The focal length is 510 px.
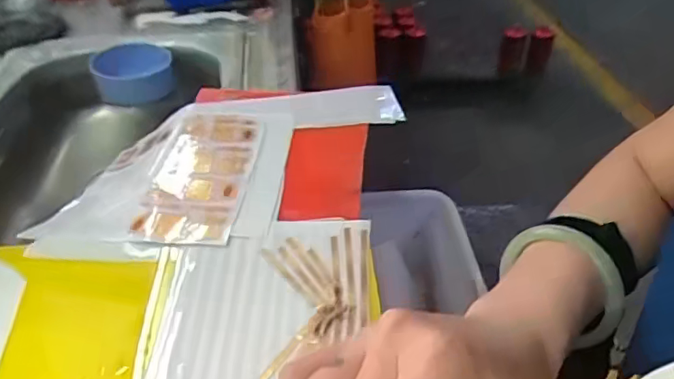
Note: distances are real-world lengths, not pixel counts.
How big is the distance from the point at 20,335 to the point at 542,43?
2.450 metres

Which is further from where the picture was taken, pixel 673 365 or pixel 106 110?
pixel 106 110

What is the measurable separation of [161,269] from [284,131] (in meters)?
0.267

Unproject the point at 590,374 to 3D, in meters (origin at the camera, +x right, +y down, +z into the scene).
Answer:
(0.159, 0.116, 0.313)

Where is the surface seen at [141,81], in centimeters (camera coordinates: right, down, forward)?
(-28.1, -15.6, 73.6)

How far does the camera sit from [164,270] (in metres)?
0.435

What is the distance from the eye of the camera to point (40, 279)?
0.430 metres

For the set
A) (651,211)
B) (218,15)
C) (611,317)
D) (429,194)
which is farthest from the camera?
(429,194)

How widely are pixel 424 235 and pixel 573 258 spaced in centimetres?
94.0

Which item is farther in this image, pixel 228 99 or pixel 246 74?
pixel 246 74

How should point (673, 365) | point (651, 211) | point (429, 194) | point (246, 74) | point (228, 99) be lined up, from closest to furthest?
point (673, 365) → point (651, 211) → point (228, 99) → point (246, 74) → point (429, 194)

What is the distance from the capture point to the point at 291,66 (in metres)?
0.715

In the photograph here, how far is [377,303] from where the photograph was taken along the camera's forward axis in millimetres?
480

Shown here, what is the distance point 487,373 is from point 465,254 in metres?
1.106

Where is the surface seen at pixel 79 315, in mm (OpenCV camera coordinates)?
(-200, 98, 402)

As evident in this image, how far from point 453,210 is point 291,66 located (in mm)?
652

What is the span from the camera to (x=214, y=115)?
61.4cm

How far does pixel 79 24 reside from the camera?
38.18 inches

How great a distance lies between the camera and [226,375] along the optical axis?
1.385 feet

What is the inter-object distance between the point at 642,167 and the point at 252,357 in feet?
1.102

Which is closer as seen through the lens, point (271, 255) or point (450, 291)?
point (271, 255)

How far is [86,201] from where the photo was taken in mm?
540

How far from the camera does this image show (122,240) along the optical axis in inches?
18.22
